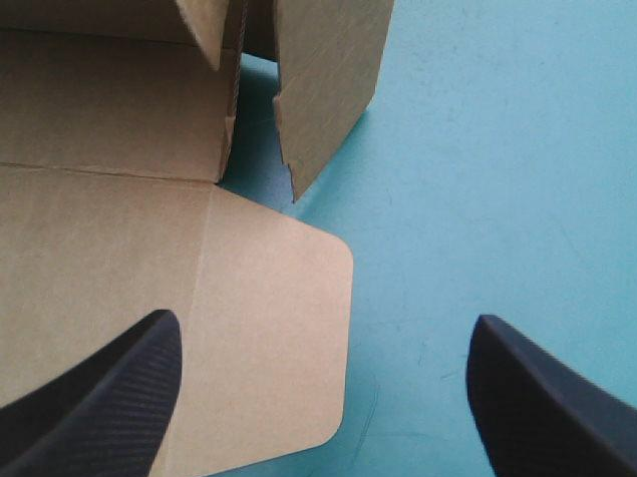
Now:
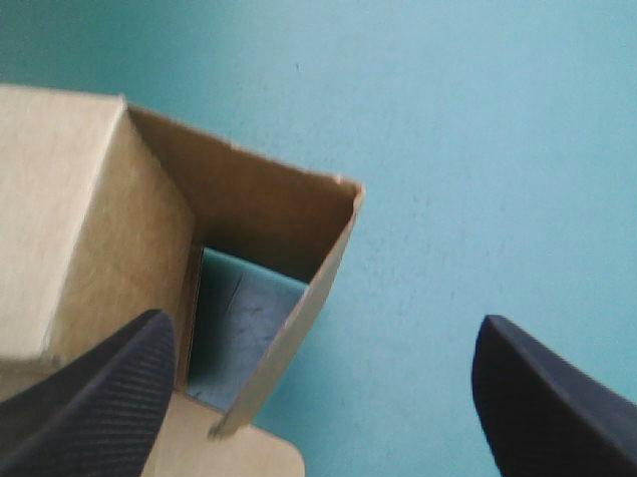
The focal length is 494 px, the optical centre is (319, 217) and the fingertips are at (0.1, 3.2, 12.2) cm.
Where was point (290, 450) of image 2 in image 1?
[338, 243]
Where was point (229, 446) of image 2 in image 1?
[275, 237]
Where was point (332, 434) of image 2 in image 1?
[381, 229]
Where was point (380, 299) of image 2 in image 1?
[429, 107]
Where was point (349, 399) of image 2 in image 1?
[398, 197]
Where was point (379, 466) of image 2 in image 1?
[430, 258]
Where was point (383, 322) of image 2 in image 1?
[432, 128]
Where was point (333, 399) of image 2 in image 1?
[381, 198]
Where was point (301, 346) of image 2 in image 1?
[346, 150]
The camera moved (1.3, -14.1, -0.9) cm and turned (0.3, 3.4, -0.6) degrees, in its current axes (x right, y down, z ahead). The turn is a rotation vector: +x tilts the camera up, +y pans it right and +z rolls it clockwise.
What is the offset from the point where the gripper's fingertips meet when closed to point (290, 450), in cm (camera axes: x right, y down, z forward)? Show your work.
In image 1: (338, 243)
Lens distortion: small
Corrected for the turn = (338, 243) rotated by (-0.3, -3.4, 0.6) degrees = (308, 246)
Parallax in y = 246 - 450 = -204 px
Pixels from centre = 246 - 217 = 29 px
Depth = (focal length * move down - pixels from centre * move ahead) / parallax = (494 * (-14.1) - 29 * (-0.9)) / (-204) = (-6965.4 - (-26.1)) / (-204) = -6939.3 / (-204) = 34.0 cm
Right of the camera = (x - centre x) * depth / focal length = (290 - 319) * 34.0 / 494 = -2.0 cm
Down from the camera = (y - centre y) * depth / focal length = (450 - 217) * 34.0 / 494 = 16.0 cm
Offset = (right, down, depth) - fingertips = (-2.0, 16.0, 34.0) - (0.1, 3.2, 12.2) = (-2.1, 12.8, 21.8) cm
Between the fingers? no
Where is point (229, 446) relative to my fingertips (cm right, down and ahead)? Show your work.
In image 1: (275, 237)
Lens distortion: small
Corrected for the turn = (275, 237) rotated by (-0.3, -3.4, 0.6) degrees = (245, 239)
Parallax in y = 239 - 446 = -207 px
Pixels from centre = 239 - 217 = 22 px
Depth = (focal length * move down - pixels from centre * move ahead) / parallax = (494 * (-14.1) - 22 * (-0.9)) / (-207) = (-6965.4 - (-19.8)) / (-207) = -6945.6 / (-207) = 33.6 cm
Right of the camera = (x - centre x) * depth / focal length = (229 - 319) * 33.6 / 494 = -6.1 cm
Down from the camera = (y - centre y) * depth / focal length = (446 - 217) * 33.6 / 494 = 15.6 cm
Offset = (right, down, depth) - fingertips = (-6.1, 15.6, 33.6) - (0.1, 3.2, 12.2) = (-6.2, 12.4, 21.4) cm
Between the fingers? no
